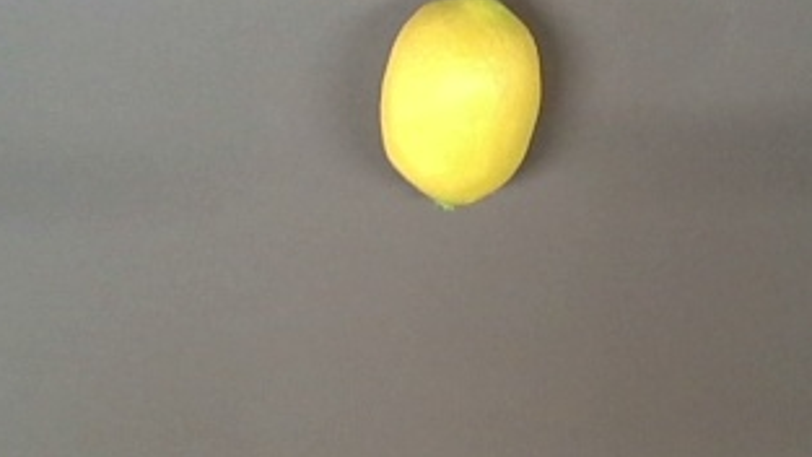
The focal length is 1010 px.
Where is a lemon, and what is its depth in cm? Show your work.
Position in the image: (463, 71)
Endpoints: (382, 99), (538, 99)
Size in pixels = 538 − 382 = 156 px
Actual size ≈ 6.0 cm
Distance from the camera = focal length × actual size ÷ size in pixels = 1010 × 6.0 ÷ 156 = 38.8 cm
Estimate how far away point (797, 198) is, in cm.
44.7
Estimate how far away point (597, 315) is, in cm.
47.0
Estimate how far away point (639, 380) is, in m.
0.481
